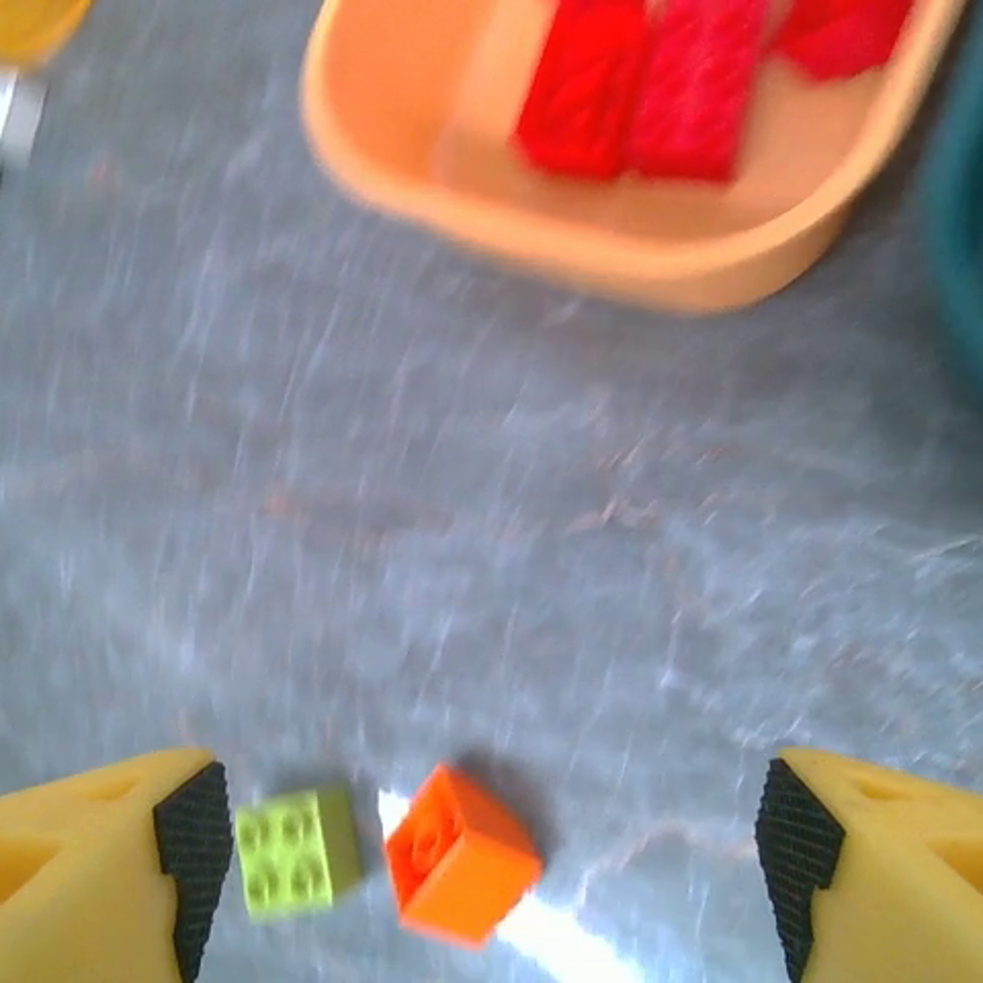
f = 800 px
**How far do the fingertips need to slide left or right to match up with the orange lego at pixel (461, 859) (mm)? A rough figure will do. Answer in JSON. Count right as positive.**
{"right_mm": -8}

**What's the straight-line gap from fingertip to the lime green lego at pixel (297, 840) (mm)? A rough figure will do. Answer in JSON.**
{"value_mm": 178}

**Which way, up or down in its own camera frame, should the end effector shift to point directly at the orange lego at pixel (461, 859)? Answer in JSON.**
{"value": "down"}

